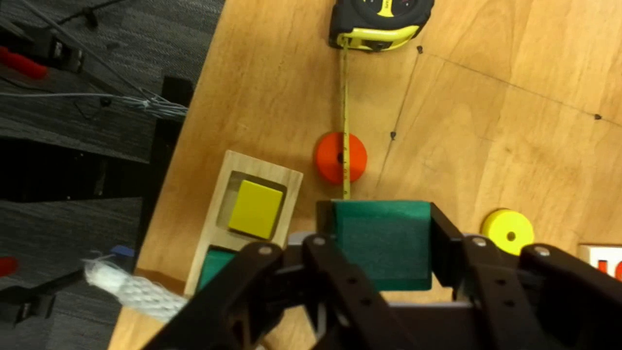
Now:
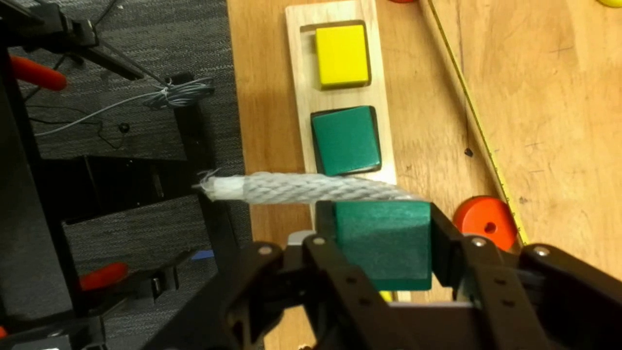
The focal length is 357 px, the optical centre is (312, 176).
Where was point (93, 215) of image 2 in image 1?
[13, 199]
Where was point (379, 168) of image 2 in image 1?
hidden
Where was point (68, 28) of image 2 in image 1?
[55, 54]
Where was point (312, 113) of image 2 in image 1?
[212, 245]
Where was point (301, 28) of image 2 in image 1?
[235, 171]
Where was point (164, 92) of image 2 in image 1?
[145, 104]
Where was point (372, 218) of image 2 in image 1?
moved
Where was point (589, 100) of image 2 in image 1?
hidden
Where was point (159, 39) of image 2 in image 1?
[177, 38]
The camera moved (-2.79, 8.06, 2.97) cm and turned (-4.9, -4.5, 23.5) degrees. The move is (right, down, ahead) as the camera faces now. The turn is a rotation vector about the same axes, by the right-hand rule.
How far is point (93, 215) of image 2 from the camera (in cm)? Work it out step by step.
Match in image 1: (13, 199)
Lens distortion: small
With the camera's turn undone = (13, 199) rotated by (4.9, 4.5, -23.5) degrees = (86, 272)
Shift in y = 272 - 215 = 57 px
Pixels from centre = 272 - 176 = 96 px
Depth = (focal length * move down - pixels from centre * move ahead) / shift = (357 * 8.06 - 96 * 2.97) / 57 = (2877.42 - 285.12) / 57 = 2592.3 / 57 = 45.5 cm
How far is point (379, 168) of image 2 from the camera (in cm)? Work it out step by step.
Match in image 1: hidden, so can't triangulate
Estimated depth: about 21.0 cm
